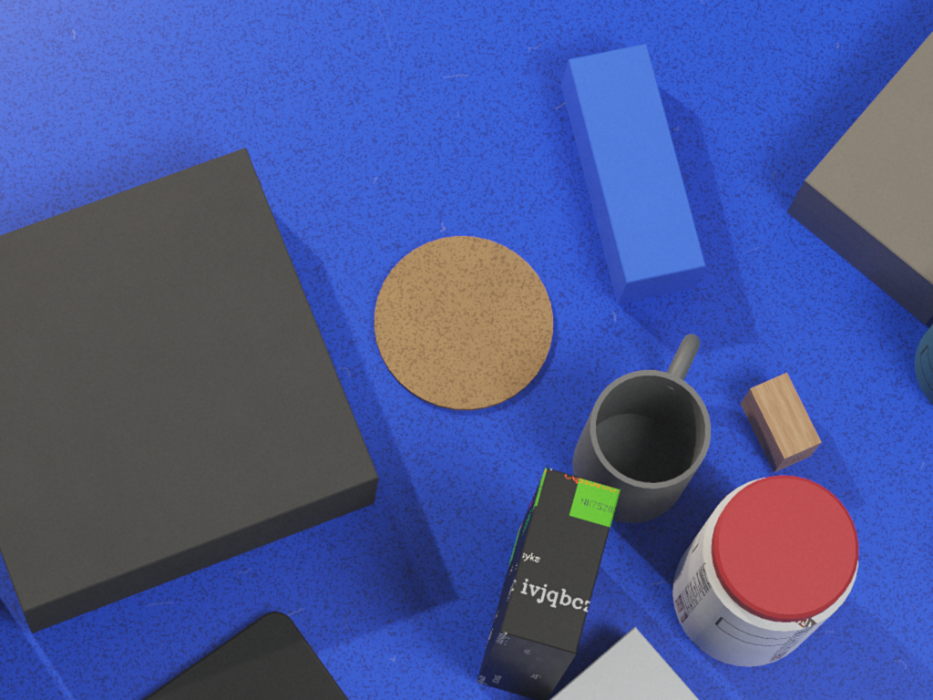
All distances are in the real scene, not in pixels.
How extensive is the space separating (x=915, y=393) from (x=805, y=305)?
8.0 centimetres

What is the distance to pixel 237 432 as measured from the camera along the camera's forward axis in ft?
5.49

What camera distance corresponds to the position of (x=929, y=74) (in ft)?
5.78

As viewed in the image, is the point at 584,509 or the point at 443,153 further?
the point at 443,153

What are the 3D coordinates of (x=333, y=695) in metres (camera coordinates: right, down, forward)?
(-0.073, 0.190, 1.703)

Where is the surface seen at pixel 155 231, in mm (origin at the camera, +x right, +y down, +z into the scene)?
(-170, -65, 1700)

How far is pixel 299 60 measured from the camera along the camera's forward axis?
1.80 m

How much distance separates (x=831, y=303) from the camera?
5.865ft

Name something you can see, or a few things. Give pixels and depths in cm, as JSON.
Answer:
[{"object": "box", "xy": [548, 585], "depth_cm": 156.2}, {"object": "jar", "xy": [765, 571], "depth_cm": 159.7}]

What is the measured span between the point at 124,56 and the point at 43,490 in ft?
0.93

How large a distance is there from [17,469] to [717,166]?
1.462 ft

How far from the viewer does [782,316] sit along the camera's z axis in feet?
5.85

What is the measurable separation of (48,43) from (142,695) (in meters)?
0.38

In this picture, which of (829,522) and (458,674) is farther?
(458,674)

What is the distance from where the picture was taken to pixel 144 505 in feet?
5.45

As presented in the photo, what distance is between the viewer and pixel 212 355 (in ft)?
5.53

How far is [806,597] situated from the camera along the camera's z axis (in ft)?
5.23
